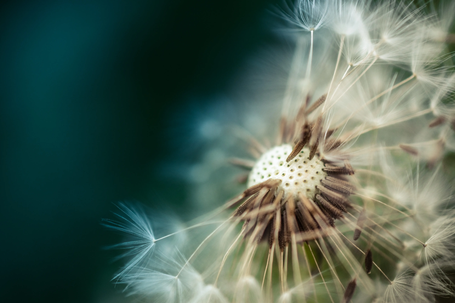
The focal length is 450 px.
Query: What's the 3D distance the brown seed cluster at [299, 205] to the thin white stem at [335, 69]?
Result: About 1.5 centimeters.
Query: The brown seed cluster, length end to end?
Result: That's around 1.7 centimeters.
